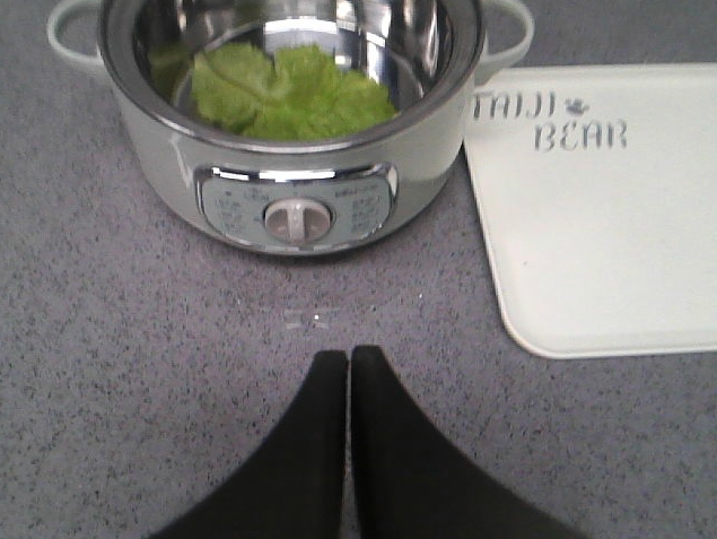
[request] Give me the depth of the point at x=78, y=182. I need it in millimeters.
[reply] From the viewpoint of this photo, the point at x=78, y=182 is 432 mm away.
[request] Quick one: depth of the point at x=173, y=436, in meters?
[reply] The point at x=173, y=436 lies at roughly 0.350 m from the camera.
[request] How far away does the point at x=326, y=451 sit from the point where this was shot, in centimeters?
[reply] Looking through the camera, the point at x=326, y=451 is about 8.0 cm away.
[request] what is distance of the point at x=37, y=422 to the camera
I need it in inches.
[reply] The range from the camera to the point at x=37, y=422 is 13.8 in.
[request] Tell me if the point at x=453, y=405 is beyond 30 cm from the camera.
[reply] Yes
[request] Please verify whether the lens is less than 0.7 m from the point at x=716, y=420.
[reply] Yes
